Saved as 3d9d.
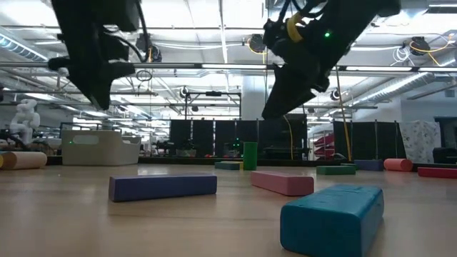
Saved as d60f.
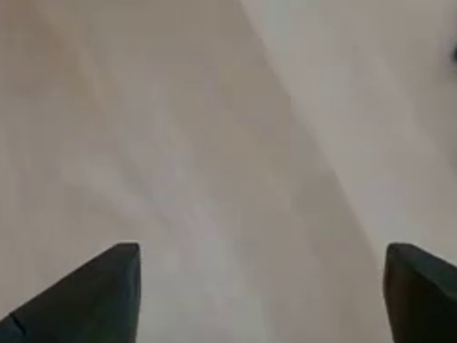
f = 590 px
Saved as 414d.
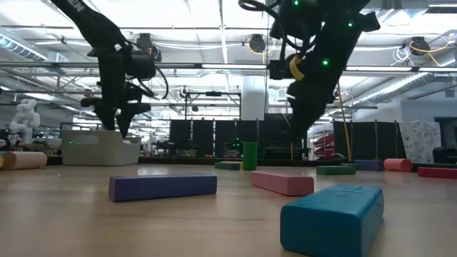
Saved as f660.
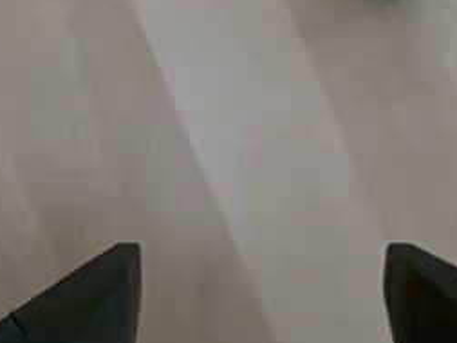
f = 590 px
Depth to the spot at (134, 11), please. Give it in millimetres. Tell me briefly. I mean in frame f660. Roughly 174 millimetres.
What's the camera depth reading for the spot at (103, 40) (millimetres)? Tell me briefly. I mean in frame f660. 170 millimetres from the camera.
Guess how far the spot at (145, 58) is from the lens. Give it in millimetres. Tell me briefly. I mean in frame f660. Somewhere near 173 millimetres.
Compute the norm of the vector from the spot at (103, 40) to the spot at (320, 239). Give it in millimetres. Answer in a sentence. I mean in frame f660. It comes to 89 millimetres.
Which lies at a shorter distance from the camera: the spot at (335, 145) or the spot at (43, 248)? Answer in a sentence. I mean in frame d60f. I'd say the spot at (43, 248).
